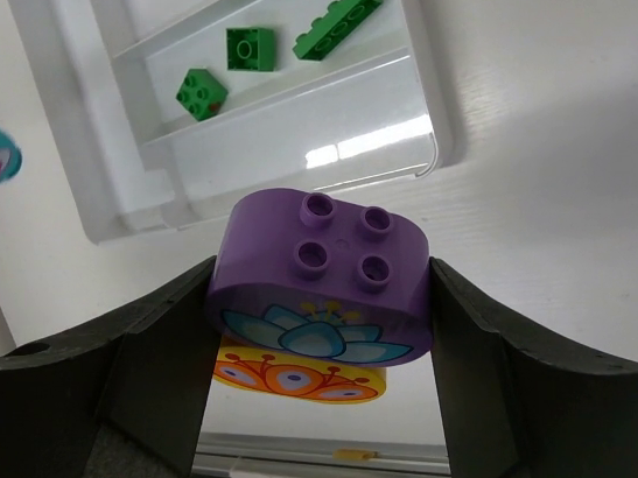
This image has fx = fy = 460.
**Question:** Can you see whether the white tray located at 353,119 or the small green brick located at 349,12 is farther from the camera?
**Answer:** the white tray

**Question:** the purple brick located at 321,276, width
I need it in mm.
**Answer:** around 56 millimetres

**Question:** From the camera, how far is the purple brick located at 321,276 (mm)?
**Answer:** around 110 millimetres

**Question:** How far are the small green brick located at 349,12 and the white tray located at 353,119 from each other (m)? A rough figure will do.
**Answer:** around 0.08 metres

